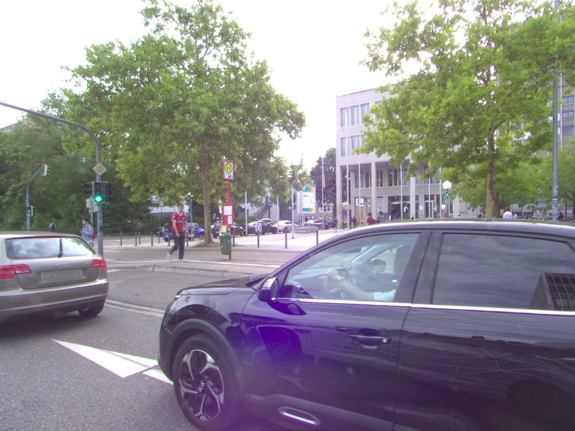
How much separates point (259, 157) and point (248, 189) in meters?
1.93

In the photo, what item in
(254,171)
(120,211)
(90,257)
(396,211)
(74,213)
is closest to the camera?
(90,257)

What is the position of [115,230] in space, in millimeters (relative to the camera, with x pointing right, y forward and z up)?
(-19709, 41255, -1626)

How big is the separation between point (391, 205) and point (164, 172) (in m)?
39.9

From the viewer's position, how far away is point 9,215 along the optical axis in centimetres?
3862

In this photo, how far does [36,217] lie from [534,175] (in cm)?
4516

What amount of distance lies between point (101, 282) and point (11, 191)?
44939 mm

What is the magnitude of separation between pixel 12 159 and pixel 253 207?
33.3m

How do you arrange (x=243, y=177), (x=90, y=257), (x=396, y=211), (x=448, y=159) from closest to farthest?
(x=90, y=257), (x=448, y=159), (x=243, y=177), (x=396, y=211)

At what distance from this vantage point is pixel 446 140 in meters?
9.11

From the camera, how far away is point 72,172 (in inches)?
1657

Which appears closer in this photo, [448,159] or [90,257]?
[90,257]

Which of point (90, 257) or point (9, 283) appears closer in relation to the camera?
point (9, 283)

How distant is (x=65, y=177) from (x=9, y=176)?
25.2 ft

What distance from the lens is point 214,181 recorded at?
21645mm

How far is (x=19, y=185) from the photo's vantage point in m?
40.6

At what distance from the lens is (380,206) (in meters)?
55.0

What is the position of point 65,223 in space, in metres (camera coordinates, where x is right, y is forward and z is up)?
(-23.68, 38.64, -0.87)

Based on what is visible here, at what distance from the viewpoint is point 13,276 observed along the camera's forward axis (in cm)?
474

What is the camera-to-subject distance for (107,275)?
577cm

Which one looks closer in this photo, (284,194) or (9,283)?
(9,283)

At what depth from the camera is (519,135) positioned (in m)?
14.2

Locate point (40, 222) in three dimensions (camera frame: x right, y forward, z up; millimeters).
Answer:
(-26100, 38260, -730)
